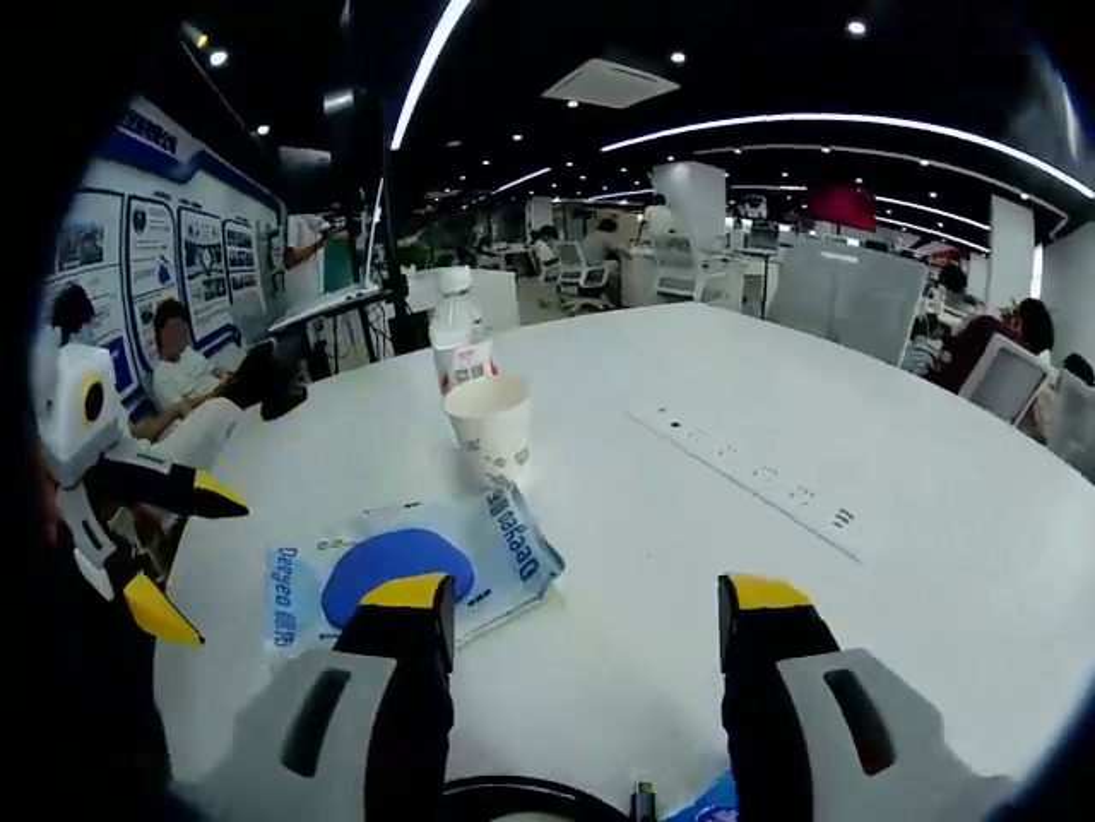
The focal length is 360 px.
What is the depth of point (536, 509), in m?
0.28
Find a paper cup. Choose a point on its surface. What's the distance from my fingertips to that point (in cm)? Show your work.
Where the fingertips would meet: pixel (610, 565), depth ≈ 12.8 cm
Paper cup: pixel (485, 398), depth ≈ 31.0 cm
Forward = object depth - fingertip depth = 31.0 - 12.8 = 18.2 cm
Right of the fingertips ≈ -9.5 cm
Down from the fingertips ≈ -7.3 cm
Total distance = √(forward² + right² + down²) = √(18.2² + (-9.5)² + (-7.3)²) = 21.8 cm
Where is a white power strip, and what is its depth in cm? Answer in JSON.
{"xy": [781, 483], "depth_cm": 29.5}
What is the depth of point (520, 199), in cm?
512.3
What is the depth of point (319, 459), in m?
0.35
